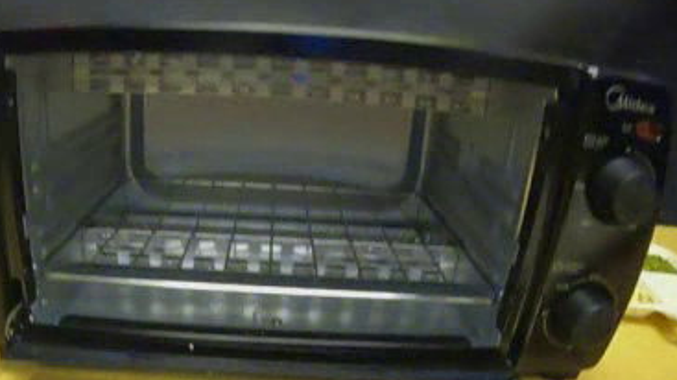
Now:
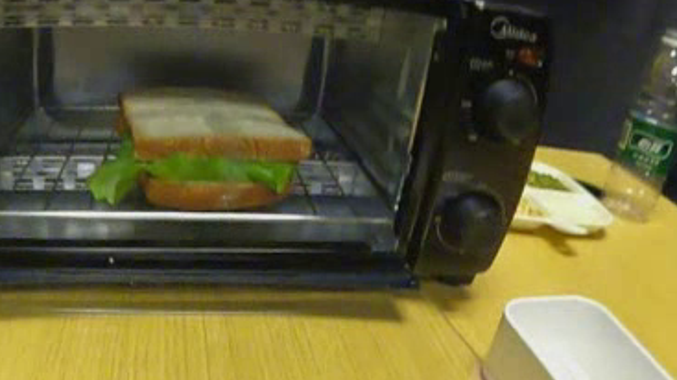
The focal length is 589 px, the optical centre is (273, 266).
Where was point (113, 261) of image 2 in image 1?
[194, 347]
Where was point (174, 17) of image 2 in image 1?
[266, 86]
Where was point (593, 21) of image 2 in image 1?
out of view
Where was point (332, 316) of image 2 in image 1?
out of view
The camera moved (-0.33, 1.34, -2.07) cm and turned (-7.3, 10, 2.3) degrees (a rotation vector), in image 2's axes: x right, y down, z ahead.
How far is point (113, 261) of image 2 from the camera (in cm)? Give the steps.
Match in image 1: (194, 347)
Lens distortion: too large to triangulate
Estimated depth ≈ 29.0 cm
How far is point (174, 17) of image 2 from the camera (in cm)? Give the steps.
Match in image 1: (266, 86)
Lens distortion: too large to triangulate
Estimated depth ≈ 23.5 cm
